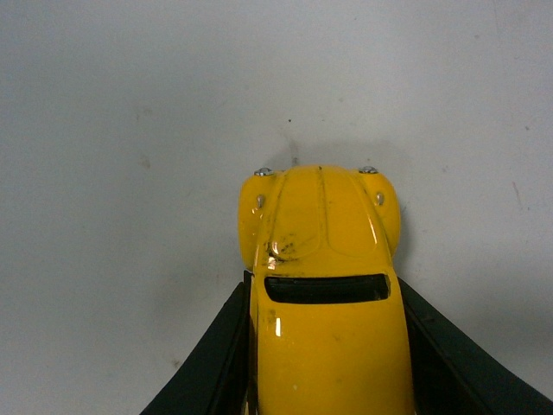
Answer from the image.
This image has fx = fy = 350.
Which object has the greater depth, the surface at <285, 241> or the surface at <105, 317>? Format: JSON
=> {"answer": "surface at <105, 317>"}
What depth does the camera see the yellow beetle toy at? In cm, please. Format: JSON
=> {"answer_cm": 8.3}
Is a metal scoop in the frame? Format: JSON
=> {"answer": false}
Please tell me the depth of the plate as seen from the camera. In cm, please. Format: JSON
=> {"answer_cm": null}
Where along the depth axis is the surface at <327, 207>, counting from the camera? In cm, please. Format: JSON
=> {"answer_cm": 9.2}
